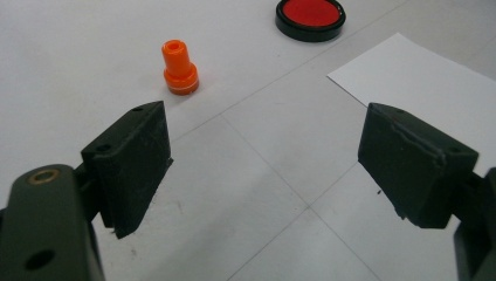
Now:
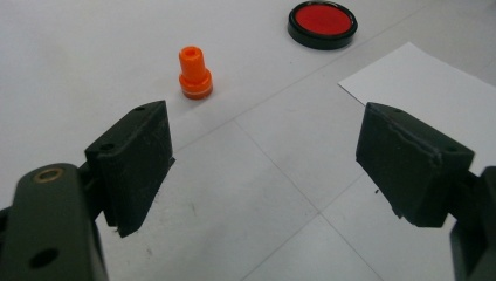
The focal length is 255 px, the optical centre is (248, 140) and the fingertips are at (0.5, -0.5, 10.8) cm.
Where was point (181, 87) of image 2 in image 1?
[166, 82]
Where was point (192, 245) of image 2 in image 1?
[178, 244]
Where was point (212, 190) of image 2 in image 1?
[198, 186]
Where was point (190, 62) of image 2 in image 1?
[173, 57]
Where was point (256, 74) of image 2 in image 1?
[243, 67]
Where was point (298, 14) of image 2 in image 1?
[286, 6]
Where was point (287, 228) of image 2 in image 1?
[276, 224]
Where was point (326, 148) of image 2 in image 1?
[316, 141]
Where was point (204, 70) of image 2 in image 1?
[188, 65]
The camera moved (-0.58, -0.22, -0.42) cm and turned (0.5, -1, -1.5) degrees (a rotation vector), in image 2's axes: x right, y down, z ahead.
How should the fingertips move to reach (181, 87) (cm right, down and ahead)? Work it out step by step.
Match in image 1: (166, 82)
Lens distortion: small
Corrected for the turn = (166, 82) rotated by (-0.5, 1, 1.5) degrees = (173, 83)
Shift in x = 173 - 181 = -8 px, too small to triangulate
Depth by eye ~ 19.9 cm
Right of the camera = (x - centre x) * depth / focal length = (181 - 248) * 19.9 / 255 = -5.2 cm
Down from the camera = (y - centre y) * depth / focal length = (87 - 140) * 19.9 / 255 = -4.1 cm
From the fingertips = (right, down, depth) - fingertips = (-5.2, -4.1, 19.9) - (0.5, -0.5, 10.8) = (-5.7, -3.6, 9.1) cm
Is that point where the fingertips would close? no
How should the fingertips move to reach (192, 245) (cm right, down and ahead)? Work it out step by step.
Match in image 1: (178, 244)
Lens distortion: small
Corrected for the turn = (178, 244) rotated by (-0.5, 1, 1.5) degrees = (180, 244)
Shift in x = 180 - 192 = -12 px
Pixels from centre = 180 - 248 = -68 px
Depth = (focal length * move right - pixels from centre * move ahead) / shift = (255 * (-0.58) - (-68) * (-0.42)) / (-12) = (-147.9 - 28.56) / (-12) = -176.46 / (-12) = 14.7 cm
Right of the camera = (x - centre x) * depth / focal length = (192 - 248) * 14.7 / 255 = -3.2 cm
Down from the camera = (y - centre y) * depth / focal length = (245 - 140) * 14.7 / 255 = 6.1 cm
From the fingertips = (right, down, depth) - fingertips = (-3.2, 6.1, 14.7) - (0.5, -0.5, 10.8) = (-3.7, 6.6, 3.9) cm
Is that point where the fingertips would close? no
